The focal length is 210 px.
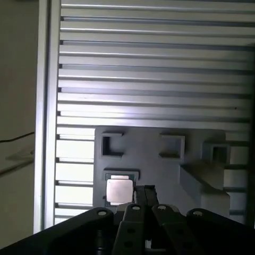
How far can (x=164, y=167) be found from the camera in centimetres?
34.7

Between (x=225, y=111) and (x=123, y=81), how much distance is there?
0.581ft

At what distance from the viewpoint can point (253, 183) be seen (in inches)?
13.24

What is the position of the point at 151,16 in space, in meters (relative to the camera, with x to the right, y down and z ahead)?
(0.039, -0.184, 0.348)

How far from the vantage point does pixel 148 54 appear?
0.35 meters

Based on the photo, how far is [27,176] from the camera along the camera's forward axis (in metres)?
1.20

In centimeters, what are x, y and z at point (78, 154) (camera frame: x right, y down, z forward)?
(-8.2, 4.6, 35.6)

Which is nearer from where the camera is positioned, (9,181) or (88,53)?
(88,53)

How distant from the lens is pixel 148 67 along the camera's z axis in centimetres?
35.0

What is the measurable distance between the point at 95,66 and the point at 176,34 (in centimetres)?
14.3

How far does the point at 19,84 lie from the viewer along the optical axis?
3.912 ft

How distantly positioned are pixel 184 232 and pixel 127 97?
28.3cm

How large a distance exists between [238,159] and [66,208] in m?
0.30

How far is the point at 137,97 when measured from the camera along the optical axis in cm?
35.2

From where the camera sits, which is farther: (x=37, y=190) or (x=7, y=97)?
(x=7, y=97)

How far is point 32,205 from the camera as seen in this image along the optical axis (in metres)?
1.21

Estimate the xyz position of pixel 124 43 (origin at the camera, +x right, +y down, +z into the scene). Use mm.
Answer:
(-6, -139, 350)

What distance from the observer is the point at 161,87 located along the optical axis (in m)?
0.35

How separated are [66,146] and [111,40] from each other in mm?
193

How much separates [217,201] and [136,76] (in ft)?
0.74
